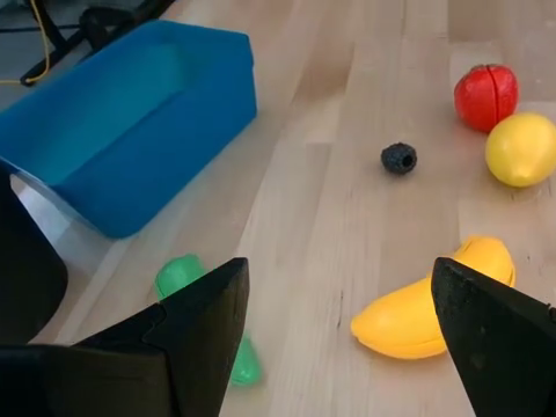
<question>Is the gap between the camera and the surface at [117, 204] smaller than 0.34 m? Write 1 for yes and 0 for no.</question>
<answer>1</answer>
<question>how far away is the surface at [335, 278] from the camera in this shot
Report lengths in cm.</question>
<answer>22.0 cm.</answer>
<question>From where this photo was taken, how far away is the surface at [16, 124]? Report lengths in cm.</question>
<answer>30.1 cm.</answer>
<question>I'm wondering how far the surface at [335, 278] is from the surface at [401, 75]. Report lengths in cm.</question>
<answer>22.1 cm.</answer>
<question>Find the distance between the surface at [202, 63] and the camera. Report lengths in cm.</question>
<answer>34.8 cm.</answer>
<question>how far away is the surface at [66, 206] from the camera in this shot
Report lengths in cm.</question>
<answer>25.5 cm.</answer>
